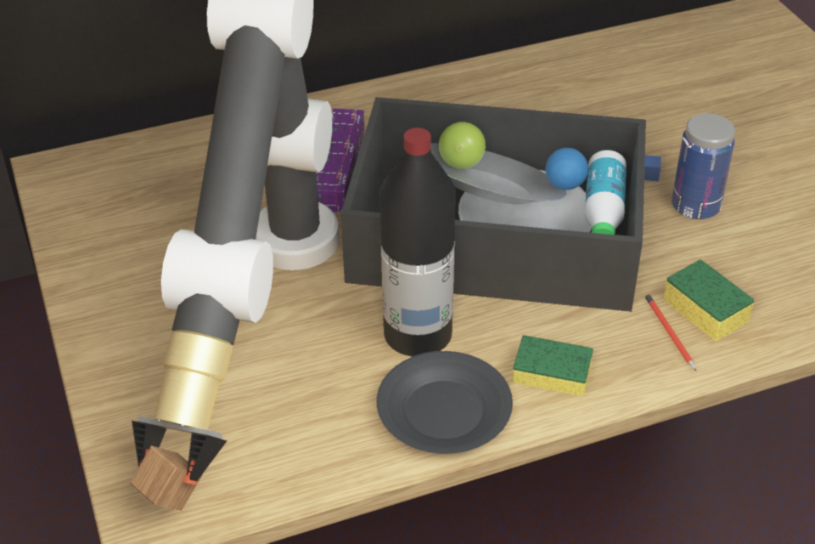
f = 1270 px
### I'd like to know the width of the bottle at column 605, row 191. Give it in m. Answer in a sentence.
The true width of the bottle at column 605, row 191 is 0.05 metres.

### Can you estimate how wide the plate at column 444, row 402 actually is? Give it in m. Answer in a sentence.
From the image, the width of the plate at column 444, row 402 is estimated at 0.16 metres.

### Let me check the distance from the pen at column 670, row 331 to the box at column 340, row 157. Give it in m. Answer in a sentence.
A straight line from the pen at column 670, row 331 to the box at column 340, row 157 would be 0.54 metres long.

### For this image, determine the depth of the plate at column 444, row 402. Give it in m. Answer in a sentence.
Along the camera's viewing axis, the plate at column 444, row 402 is 1.54 metres out.

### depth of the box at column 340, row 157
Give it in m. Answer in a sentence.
From where the picture was taken, the box at column 340, row 157 is about 1.84 metres away.

